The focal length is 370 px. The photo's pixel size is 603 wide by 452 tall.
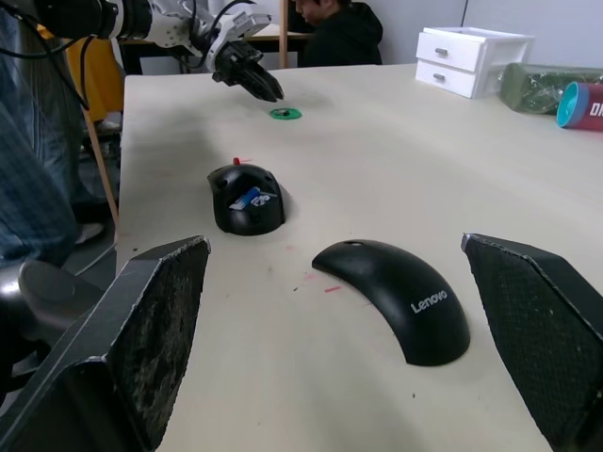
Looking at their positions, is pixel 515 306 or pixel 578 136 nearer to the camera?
pixel 515 306

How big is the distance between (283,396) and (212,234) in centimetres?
15.6

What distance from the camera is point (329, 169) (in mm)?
399

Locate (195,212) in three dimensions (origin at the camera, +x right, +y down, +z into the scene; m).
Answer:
(-0.096, -0.009, 0.330)

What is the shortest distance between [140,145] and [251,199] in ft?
0.763

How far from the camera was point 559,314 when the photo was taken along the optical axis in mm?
65

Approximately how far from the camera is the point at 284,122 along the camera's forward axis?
0.521 meters

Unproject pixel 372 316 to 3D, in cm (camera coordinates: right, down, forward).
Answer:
(4.3, 5.8, 22.6)

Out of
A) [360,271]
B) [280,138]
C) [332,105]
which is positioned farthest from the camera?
[332,105]

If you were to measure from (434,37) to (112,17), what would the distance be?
1.903 feet

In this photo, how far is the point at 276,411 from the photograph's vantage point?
17.6cm

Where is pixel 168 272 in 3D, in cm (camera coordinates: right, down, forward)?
(-2.7, 1.0, 7.3)

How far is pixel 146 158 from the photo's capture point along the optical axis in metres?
0.426

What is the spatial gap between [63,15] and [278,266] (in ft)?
1.163

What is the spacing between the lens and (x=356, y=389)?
18.5 cm

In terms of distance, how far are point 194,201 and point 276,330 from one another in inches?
6.98

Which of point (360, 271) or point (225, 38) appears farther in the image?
point (225, 38)

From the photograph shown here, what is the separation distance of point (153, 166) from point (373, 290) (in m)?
0.304

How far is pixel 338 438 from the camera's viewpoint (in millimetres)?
165

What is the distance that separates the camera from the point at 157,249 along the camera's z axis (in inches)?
3.18

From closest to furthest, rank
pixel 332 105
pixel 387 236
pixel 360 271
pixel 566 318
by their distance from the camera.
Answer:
pixel 566 318 → pixel 360 271 → pixel 387 236 → pixel 332 105

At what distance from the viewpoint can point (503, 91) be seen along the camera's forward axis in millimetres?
655

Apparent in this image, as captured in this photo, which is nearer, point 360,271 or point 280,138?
point 360,271
